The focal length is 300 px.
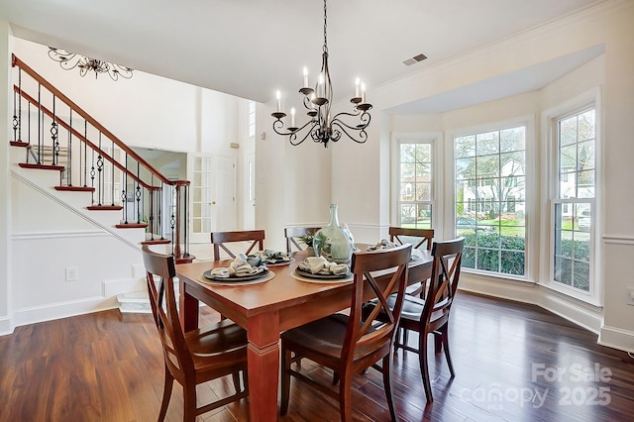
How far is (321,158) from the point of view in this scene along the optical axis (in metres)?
4.58

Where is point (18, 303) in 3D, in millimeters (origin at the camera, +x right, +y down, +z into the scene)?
(-2868, 889, 2879)

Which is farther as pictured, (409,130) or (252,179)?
(252,179)

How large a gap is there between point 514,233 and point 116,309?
471cm

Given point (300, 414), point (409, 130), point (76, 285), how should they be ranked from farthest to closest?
point (409, 130), point (76, 285), point (300, 414)

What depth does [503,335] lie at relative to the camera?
2.61 m

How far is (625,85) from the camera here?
2.33m

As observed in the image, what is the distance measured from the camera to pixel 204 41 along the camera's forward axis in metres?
2.85

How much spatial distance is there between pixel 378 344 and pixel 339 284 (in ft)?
1.27

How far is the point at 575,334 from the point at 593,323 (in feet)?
0.72

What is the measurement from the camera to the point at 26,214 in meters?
2.96

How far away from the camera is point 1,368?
2086 mm

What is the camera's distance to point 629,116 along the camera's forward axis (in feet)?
7.57

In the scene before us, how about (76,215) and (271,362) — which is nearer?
(271,362)

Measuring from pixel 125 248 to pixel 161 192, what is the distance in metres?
1.36

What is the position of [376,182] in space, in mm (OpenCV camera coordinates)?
(815, -384, 4078)

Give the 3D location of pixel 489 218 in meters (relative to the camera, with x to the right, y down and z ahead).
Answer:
(2.21, 0.09, 3.83)

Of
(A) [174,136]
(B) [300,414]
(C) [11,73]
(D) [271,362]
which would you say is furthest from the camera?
(A) [174,136]

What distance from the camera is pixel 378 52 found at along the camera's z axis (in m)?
3.09

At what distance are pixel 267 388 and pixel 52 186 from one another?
10.9ft

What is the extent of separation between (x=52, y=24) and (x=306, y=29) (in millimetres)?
2187

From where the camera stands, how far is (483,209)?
12.7 ft

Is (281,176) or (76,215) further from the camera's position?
(281,176)
